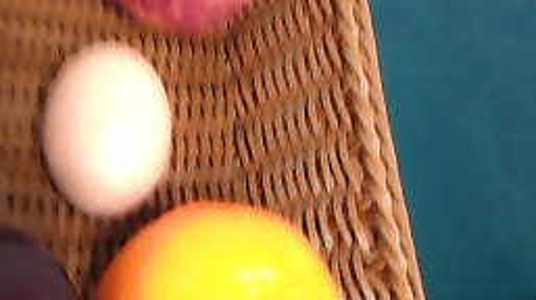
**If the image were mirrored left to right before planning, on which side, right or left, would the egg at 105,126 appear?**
right

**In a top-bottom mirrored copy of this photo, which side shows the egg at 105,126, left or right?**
left

